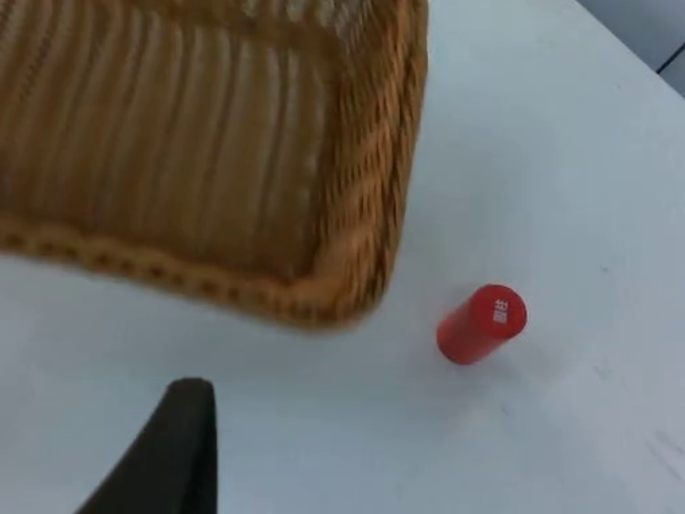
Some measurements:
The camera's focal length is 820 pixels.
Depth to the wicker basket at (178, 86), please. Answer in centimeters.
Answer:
49.1
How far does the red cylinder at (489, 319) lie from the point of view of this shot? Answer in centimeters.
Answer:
41.0
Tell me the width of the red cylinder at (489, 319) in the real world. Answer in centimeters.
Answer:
2.7
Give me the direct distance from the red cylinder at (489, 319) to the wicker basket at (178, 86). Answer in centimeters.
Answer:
22.3
